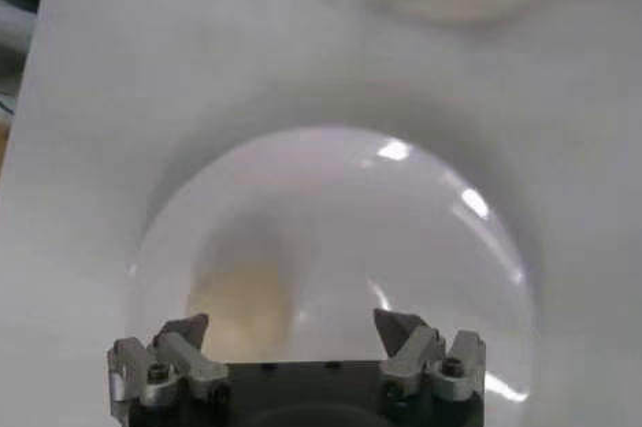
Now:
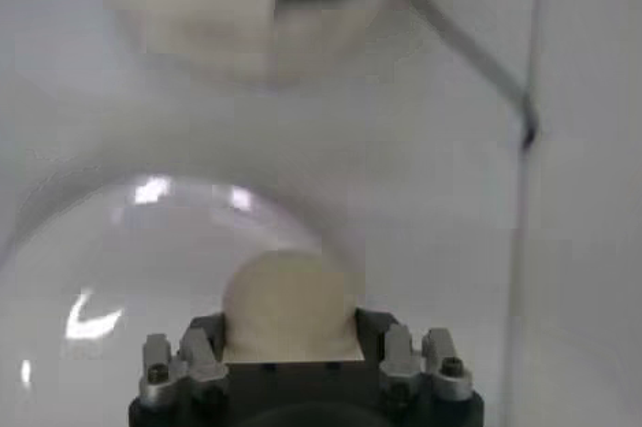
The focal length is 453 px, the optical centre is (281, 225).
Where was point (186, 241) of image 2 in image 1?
[346, 207]
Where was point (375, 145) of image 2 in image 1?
[569, 121]
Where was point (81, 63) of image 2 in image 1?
[250, 1]
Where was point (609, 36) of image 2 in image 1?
out of view
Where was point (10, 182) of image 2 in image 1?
[168, 125]
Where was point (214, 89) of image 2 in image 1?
[391, 41]
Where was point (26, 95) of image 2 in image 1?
[191, 32]
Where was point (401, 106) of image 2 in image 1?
[607, 76]
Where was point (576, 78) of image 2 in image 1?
out of view
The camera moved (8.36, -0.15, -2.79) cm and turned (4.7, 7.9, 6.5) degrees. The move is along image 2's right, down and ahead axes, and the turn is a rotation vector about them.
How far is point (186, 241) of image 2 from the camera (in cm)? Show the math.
Same point in image 1: (346, 207)
Lens distortion: small
Without the rotation = (346, 207) rotated by (-4.7, -7.9, -6.5) degrees = (283, 241)
Disparity in x = 283 - 186 = 97 px
Pixels from centre = 283 - 281 = 2 px
Depth = (focal length · move right - pixels from centre · move ahead) / disparity = (453 · 8.36 - 2 · (-2.79)) / 97 = (3787.08 - (-5.58)) / 97 = 3792.66 / 97 = 39.1 cm
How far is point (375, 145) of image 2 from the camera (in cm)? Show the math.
Same point in image 1: (569, 121)
Lens distortion: small
Without the rotation = (569, 121) rotated by (-4.7, -7.9, -6.5) degrees = (474, 140)
Disparity in x = 474 - 375 = 99 px
Pixels from centre = 474 - 281 = 193 px
Depth = (focal length · move right - pixels from centre · move ahead) / disparity = (453 · 8.36 - 193 · (-2.79)) / 99 = (3787.08 - (-538.47)) / 99 = 4325.55 / 99 = 43.7 cm
